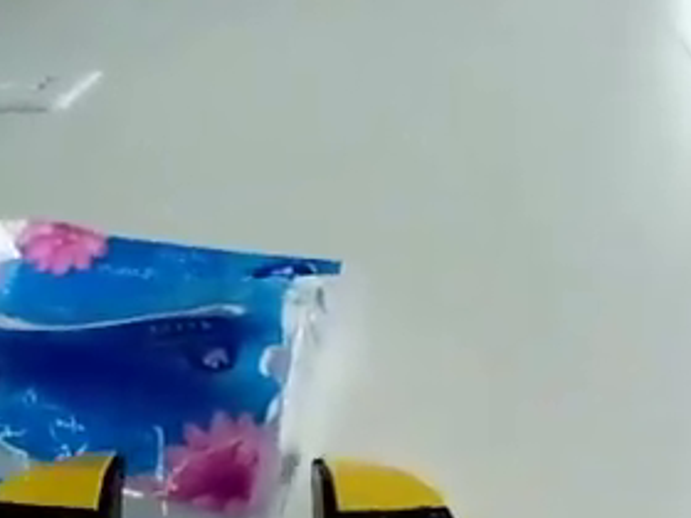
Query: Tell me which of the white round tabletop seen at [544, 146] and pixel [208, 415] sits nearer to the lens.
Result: pixel [208, 415]
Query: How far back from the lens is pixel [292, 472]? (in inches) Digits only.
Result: 5.1
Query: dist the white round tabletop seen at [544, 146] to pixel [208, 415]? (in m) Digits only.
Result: 0.195
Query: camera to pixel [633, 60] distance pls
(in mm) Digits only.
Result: 313
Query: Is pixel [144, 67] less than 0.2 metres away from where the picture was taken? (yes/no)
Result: no
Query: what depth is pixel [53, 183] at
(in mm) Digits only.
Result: 230
